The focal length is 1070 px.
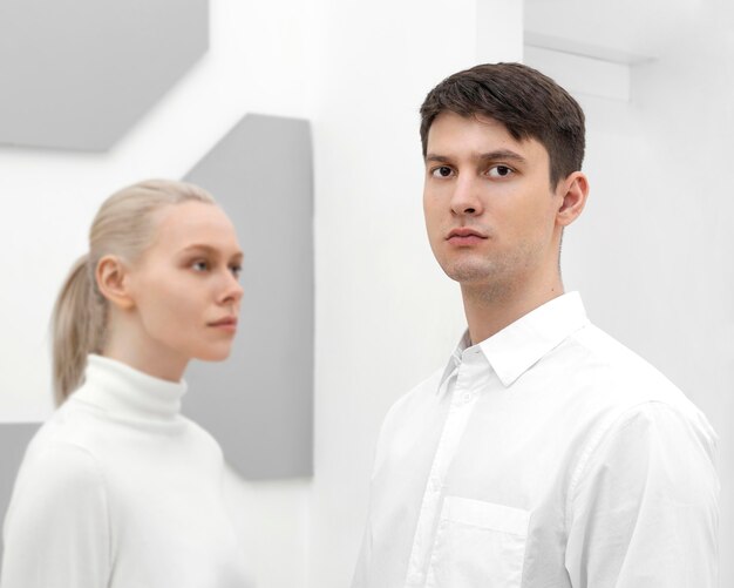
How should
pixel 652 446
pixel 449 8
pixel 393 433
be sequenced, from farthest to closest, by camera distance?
pixel 449 8
pixel 393 433
pixel 652 446

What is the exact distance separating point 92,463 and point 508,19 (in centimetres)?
117

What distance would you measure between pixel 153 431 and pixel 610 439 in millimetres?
537

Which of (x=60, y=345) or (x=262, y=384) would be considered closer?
(x=60, y=345)

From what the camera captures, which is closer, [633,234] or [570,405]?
[570,405]

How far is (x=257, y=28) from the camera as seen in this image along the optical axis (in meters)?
2.18

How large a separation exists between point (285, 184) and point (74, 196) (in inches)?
18.6

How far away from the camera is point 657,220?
229 centimetres

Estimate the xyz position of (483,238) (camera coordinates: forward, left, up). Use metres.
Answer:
(1.31, -0.14, 0.07)

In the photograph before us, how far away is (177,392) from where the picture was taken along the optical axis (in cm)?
129

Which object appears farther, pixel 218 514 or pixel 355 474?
pixel 355 474

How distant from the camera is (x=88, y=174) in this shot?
194cm

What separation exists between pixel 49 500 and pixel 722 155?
1546 millimetres

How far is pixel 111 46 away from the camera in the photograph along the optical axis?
1.98m

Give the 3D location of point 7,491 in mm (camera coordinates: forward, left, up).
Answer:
(1837, 617, -338)

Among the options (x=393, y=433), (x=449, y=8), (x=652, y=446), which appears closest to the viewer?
(x=652, y=446)

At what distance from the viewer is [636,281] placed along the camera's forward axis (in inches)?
91.4

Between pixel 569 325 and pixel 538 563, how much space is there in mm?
309

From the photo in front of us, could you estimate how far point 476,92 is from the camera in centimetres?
136

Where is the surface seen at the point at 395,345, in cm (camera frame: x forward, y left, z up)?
(212, -6, -10)

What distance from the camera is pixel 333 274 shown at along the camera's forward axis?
2248 millimetres

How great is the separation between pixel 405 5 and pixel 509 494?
3.79ft

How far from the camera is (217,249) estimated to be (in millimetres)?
1284
